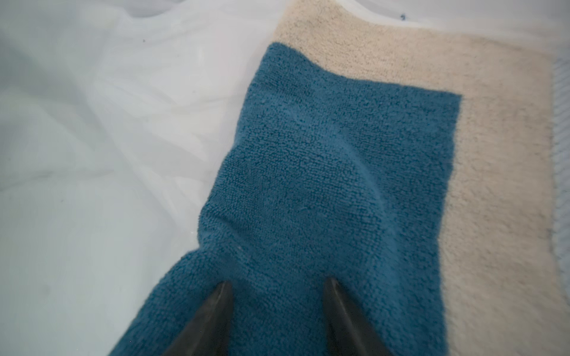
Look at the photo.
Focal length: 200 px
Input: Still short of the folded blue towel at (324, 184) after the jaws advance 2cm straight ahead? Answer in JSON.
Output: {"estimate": true}
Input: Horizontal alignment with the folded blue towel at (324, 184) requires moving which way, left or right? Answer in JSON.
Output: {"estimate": "right"}
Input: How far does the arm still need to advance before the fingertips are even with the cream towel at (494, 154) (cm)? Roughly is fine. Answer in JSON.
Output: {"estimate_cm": 4}
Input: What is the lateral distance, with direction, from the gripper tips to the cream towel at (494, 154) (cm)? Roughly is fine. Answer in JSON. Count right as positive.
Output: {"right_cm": 11}
